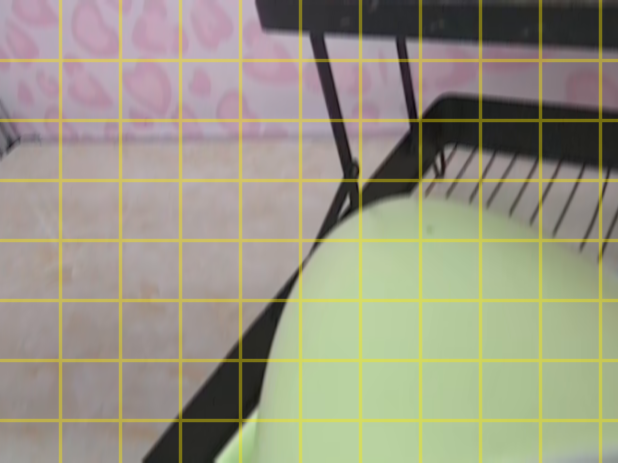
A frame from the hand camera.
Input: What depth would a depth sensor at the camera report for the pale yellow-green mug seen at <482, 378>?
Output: about 0.074 meters
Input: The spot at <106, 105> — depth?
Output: about 0.804 meters
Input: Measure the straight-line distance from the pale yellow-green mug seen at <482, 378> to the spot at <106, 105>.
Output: about 0.807 meters
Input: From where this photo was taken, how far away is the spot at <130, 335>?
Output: about 0.525 meters
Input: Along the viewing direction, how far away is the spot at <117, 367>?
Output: about 0.500 meters
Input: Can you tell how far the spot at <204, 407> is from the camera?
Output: about 0.373 meters
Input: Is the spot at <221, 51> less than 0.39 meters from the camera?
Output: no
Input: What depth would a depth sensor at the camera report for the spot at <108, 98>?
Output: about 0.793 meters
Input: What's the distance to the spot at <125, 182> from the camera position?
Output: about 0.707 meters
